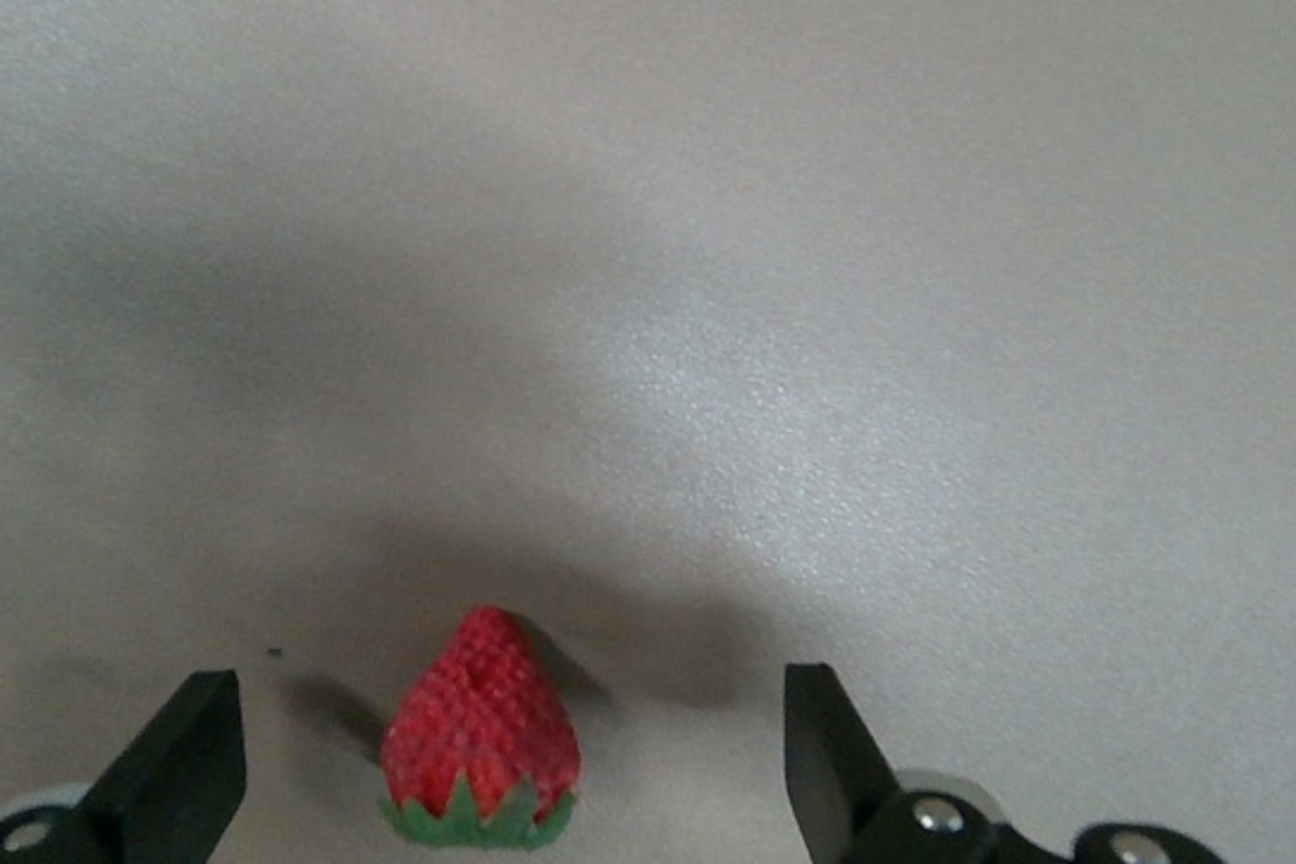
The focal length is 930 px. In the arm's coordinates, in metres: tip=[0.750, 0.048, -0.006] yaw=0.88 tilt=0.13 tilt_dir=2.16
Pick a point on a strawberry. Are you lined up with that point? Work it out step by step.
Strawberry: pixel (478, 753)
Where the gripper would land: (515, 686)
Offset right in the image ≈ -0.004 m
Offset up in the image ≈ -0.001 m
Image right, in the arm's axes = (cos(yaw), sin(yaw)) = (cos(0.88), sin(0.88)) = (0.637, 0.771)
Image up, in the arm's axes = (-sin(yaw), cos(yaw)) = (-0.771, 0.637)
Move = offset right × image right + offset up × image up = -0.004 × (0.637, 0.771) + (-0.001) × (-0.771, 0.637) = (-0.002, -0.004) m
New position = tip + move = (0.750, 0.048) + (-0.002, -0.004) = (0.748, 0.044) m
Length of the move = √((-0.002)² + (-0.004)²) = 0.004 m
Lined up (within 0.02 m)? 0.004 < 0.02, so yes
